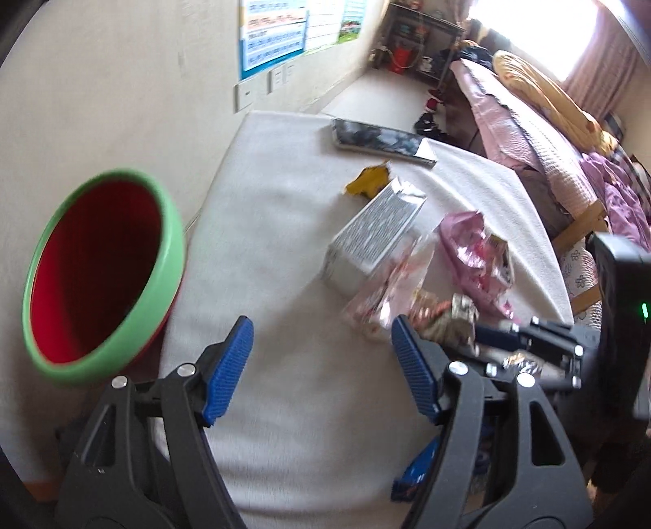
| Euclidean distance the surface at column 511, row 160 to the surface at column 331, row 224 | 21.3 inches. |
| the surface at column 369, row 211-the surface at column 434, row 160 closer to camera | The surface at column 369, row 211. |
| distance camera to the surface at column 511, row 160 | 18.1 inches. |
